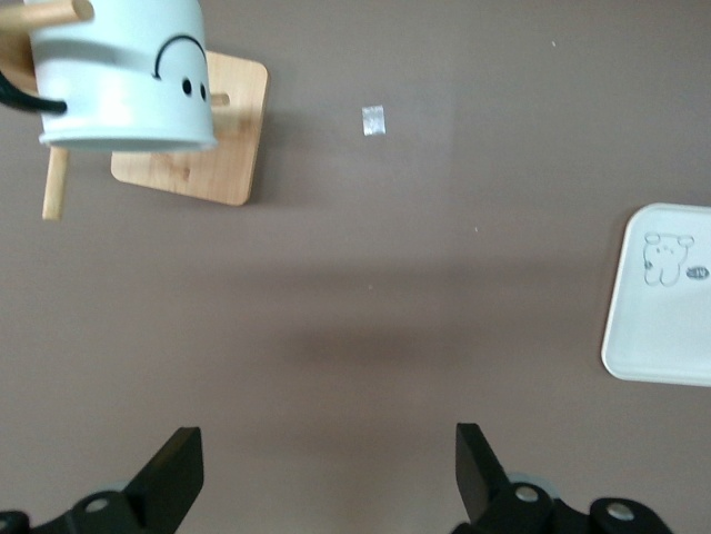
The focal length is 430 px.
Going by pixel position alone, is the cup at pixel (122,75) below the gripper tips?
no
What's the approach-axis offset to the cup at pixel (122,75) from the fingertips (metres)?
0.065 m
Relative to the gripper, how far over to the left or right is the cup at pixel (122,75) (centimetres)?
10.9 cm left
